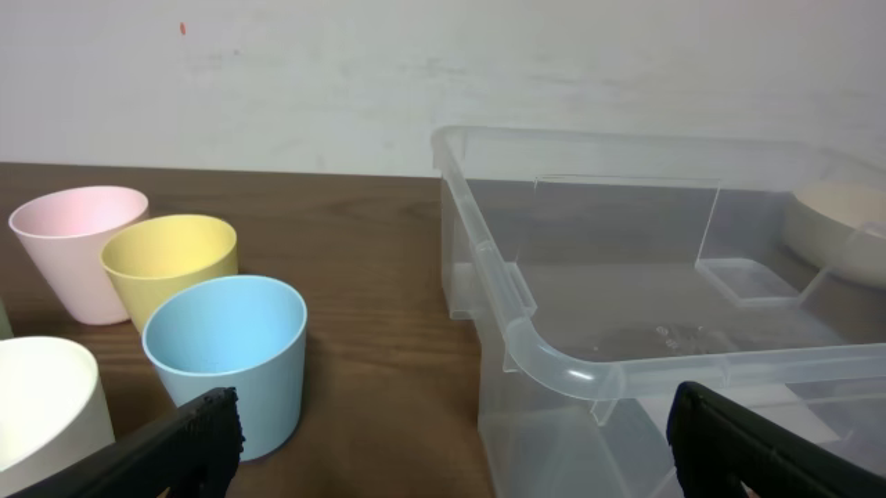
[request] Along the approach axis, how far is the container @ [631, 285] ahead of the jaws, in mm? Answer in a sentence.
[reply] For the fingertips to be even with the container @ [631, 285], the arm must advance 303mm.
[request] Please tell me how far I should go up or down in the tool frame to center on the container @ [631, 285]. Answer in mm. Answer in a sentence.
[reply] The gripper's vertical error to the container @ [631, 285], expressed in its own frame, is 149mm down.
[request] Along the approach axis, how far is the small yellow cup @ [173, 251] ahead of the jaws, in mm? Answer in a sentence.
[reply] For the fingertips to be even with the small yellow cup @ [173, 251], the arm must advance 210mm.
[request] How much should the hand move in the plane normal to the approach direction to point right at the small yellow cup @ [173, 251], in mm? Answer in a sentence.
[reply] The alignment correction needed for the small yellow cup @ [173, 251] in the gripper's own frame is 191mm left and 66mm down.
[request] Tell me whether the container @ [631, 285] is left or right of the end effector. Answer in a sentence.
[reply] Measured against the claw, the container @ [631, 285] lies right.
